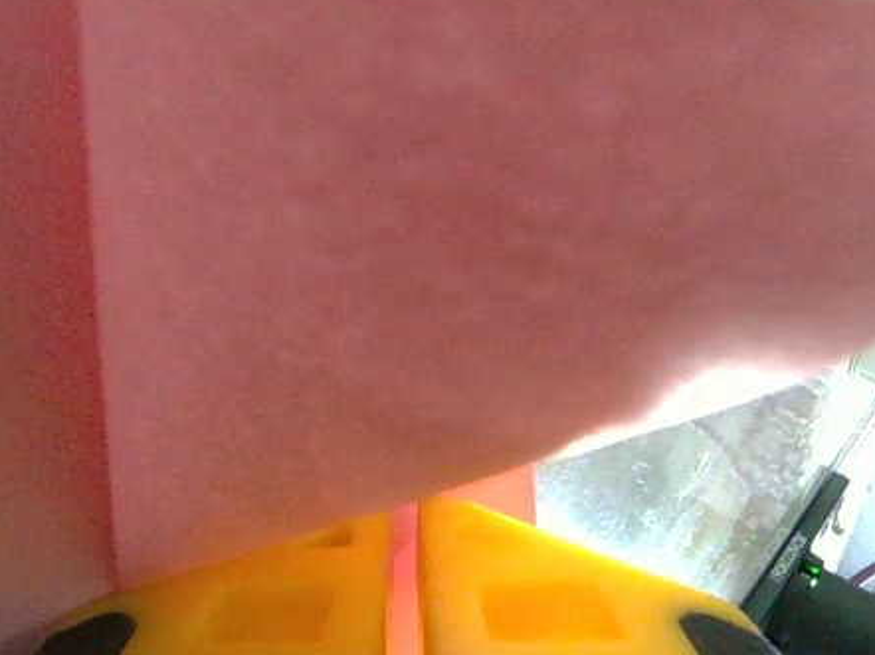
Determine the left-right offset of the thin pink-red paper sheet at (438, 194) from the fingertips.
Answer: 0.3 cm right
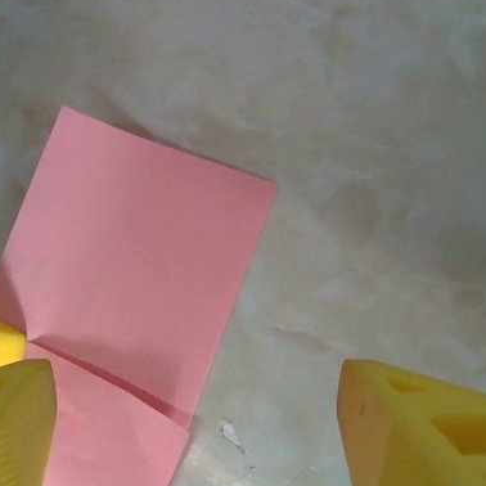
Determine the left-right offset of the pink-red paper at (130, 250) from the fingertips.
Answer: 2.8 cm left
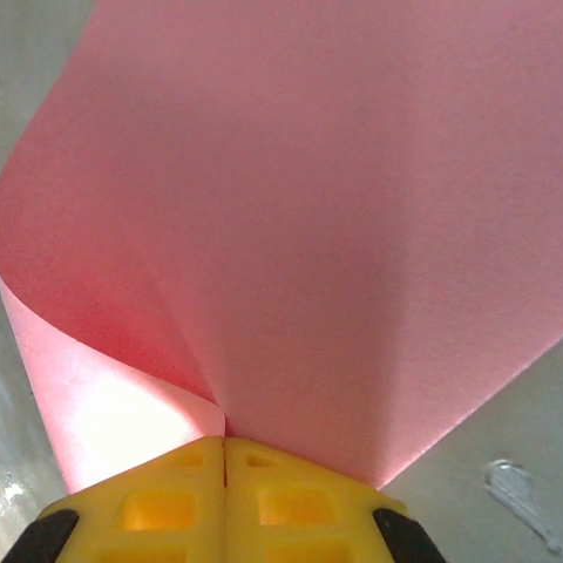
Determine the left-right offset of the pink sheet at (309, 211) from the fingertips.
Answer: 1.3 cm right
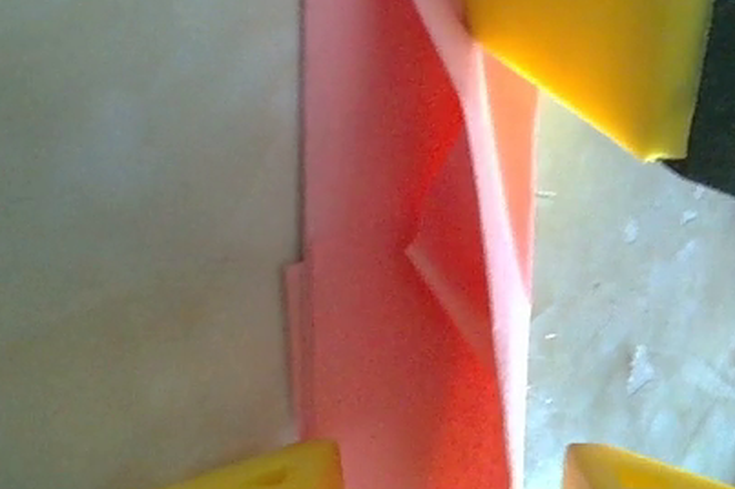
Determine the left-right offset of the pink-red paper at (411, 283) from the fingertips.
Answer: 0.6 cm left
